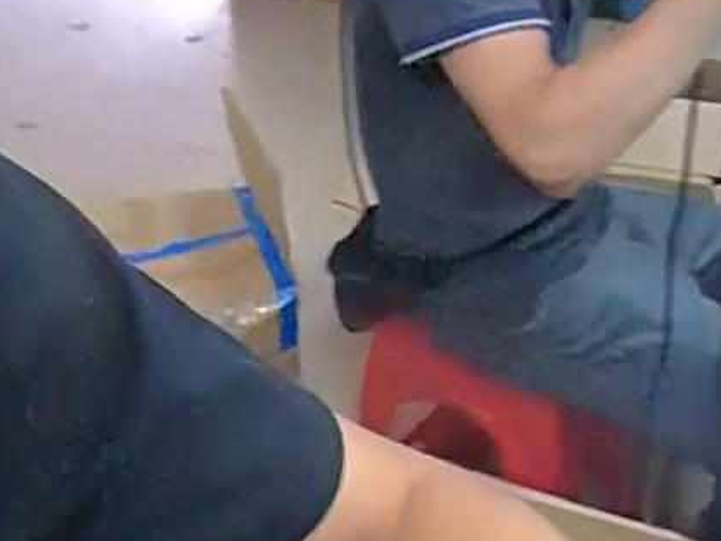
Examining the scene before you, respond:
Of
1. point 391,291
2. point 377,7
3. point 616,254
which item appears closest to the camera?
point 377,7

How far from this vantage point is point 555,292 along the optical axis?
3.418ft

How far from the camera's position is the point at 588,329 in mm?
1022

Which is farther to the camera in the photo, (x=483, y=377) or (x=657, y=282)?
(x=483, y=377)

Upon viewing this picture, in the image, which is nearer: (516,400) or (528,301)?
(528,301)

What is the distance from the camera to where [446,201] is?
1.13 m

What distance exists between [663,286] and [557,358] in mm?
144

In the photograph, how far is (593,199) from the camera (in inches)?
41.20

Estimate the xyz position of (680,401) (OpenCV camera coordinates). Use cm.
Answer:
(34.1, 14.1, 102.4)

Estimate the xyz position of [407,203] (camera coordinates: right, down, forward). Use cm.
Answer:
(5.7, -8.1, 118.3)

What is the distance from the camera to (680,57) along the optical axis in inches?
27.40

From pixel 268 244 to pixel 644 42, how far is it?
2.379 ft

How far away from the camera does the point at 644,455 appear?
1.16 meters

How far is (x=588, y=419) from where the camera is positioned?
1.14 metres

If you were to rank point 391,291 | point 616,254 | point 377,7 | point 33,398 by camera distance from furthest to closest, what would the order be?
point 391,291, point 616,254, point 377,7, point 33,398

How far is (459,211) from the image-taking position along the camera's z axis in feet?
3.72

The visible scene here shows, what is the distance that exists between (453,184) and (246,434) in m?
0.81

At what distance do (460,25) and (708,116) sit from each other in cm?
131.1

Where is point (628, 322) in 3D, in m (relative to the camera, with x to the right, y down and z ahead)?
(0.276, 0.054, 0.993)

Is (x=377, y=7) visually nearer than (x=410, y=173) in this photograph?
Yes

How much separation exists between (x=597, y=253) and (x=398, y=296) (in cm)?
23.0

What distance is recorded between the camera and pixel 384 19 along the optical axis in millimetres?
902

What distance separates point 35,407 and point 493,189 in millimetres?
833
